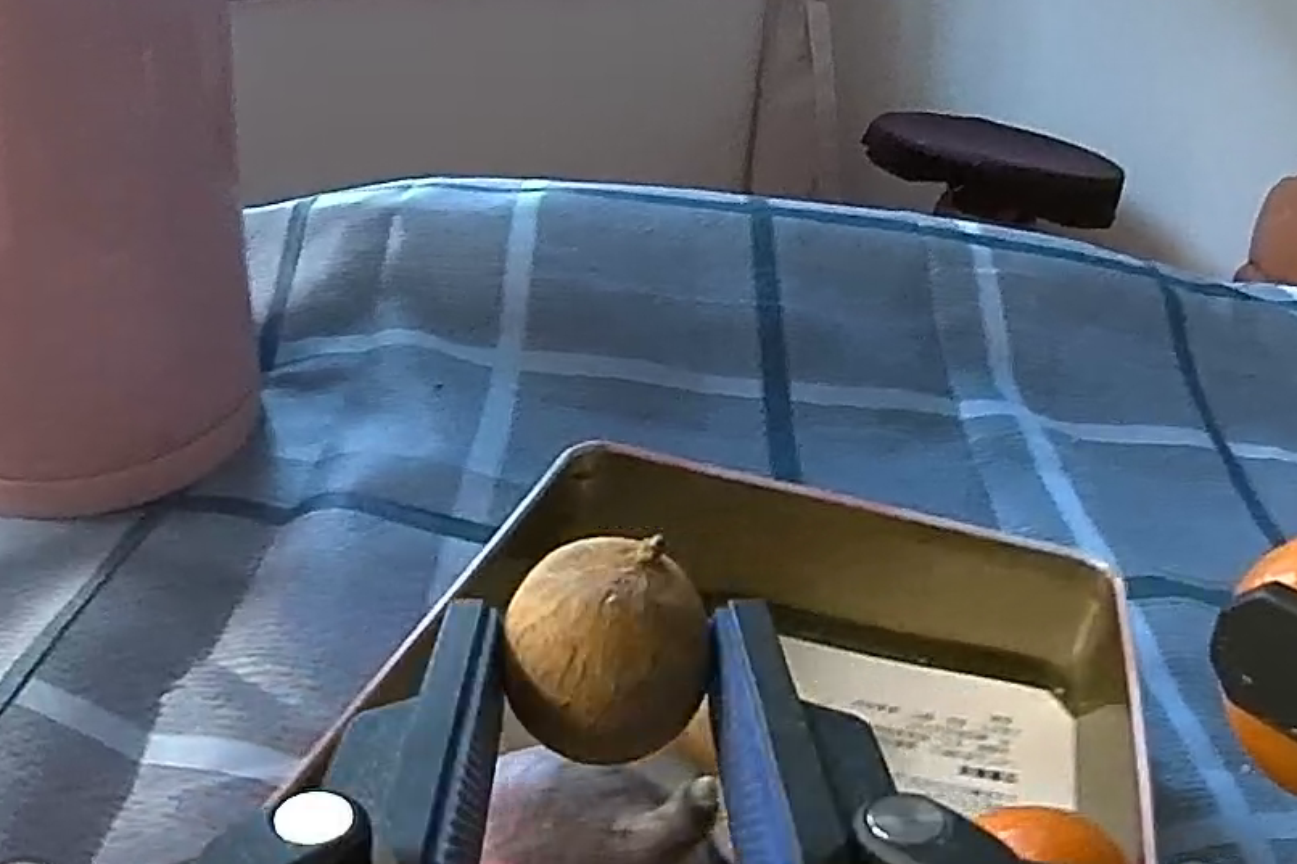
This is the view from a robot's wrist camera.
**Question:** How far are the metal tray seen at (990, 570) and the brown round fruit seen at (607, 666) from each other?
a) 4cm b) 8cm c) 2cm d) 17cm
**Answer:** d

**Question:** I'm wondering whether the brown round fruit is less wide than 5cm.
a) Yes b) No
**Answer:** a

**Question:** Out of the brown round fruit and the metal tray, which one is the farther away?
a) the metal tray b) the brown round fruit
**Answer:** a

